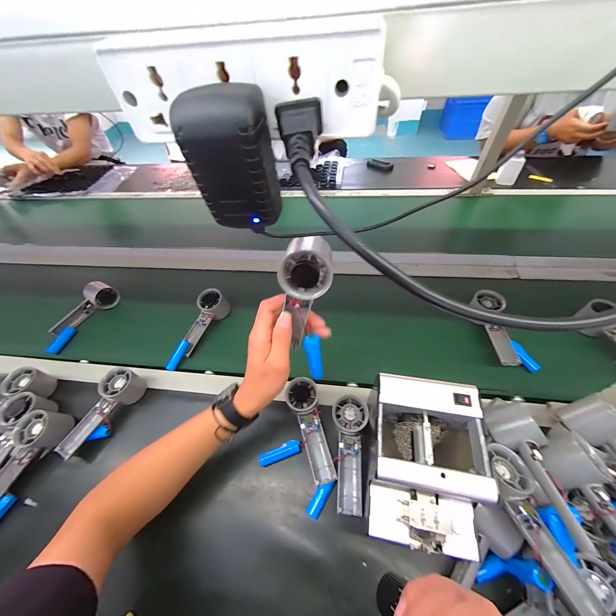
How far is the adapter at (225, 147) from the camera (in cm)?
16.4
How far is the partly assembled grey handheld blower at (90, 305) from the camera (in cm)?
62.4
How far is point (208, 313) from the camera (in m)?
0.56
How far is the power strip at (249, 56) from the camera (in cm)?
15.7
